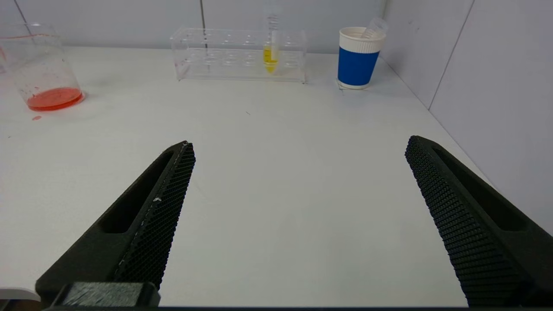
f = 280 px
The distance from the camera to point x=212, y=29 is 25 inches.
The distance between the camera and point x=290, y=20 comes out to 25 inches.
The 3D distance between point x=248, y=55 and point x=332, y=290 comes to 17 inches.
Point x=330, y=241 sits 10 inches from the camera.
From the viewpoint of this photo, point x=485, y=267 is 3 inches away.
